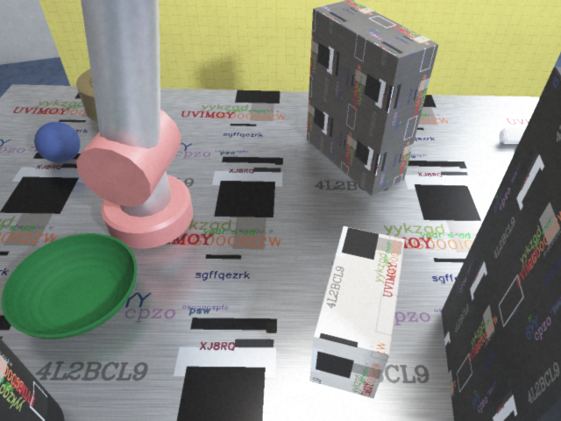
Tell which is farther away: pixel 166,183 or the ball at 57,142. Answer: The ball at 57,142.
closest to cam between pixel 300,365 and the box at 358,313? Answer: The box at 358,313.
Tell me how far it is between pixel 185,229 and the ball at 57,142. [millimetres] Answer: 224 millimetres.
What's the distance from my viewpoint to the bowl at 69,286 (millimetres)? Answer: 501 millimetres.
